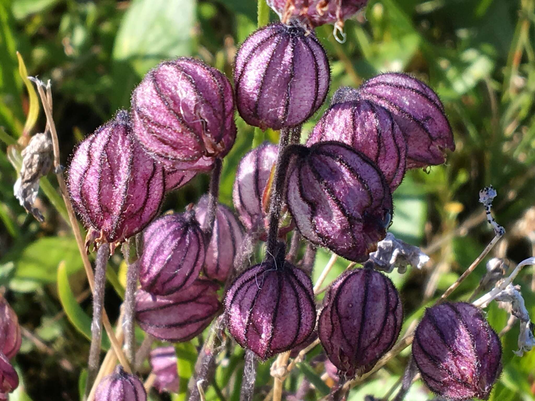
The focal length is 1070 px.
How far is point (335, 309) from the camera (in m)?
0.142
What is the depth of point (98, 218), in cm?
13.7
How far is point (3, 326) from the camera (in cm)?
15.7
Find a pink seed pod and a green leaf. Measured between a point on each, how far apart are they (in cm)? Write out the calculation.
Pink seed pod: pixel (115, 181), depth ≈ 13.7 cm
Green leaf: pixel (75, 307), depth ≈ 17.1 cm
Gap in the image plane ≈ 2.3 cm
Depth gap = 17.1 − 13.7 = 3.4 cm
Distance = √(gap in the image plane² + depth gap²) = √(2.3² + 3.4²) = 4.1 cm
